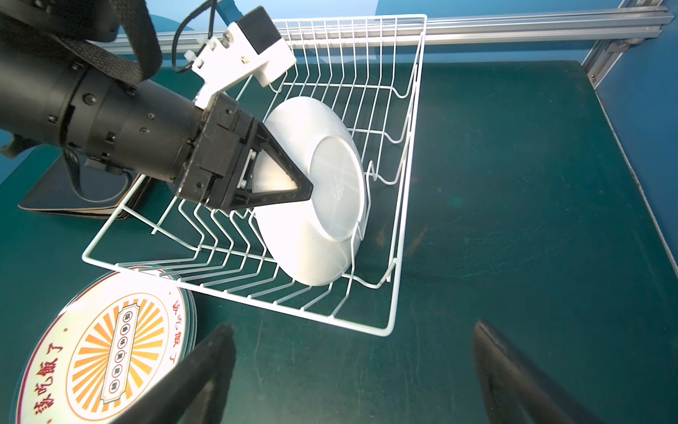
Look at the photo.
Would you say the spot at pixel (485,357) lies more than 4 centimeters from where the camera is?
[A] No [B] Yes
[B] Yes
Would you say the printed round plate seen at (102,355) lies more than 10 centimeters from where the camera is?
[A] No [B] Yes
[B] Yes
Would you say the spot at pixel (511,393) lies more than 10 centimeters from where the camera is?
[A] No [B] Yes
[A] No
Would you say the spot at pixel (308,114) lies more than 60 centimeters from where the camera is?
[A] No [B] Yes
[A] No
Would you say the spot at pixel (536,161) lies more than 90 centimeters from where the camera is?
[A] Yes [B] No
[B] No
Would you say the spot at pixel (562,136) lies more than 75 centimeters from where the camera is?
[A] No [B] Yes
[A] No
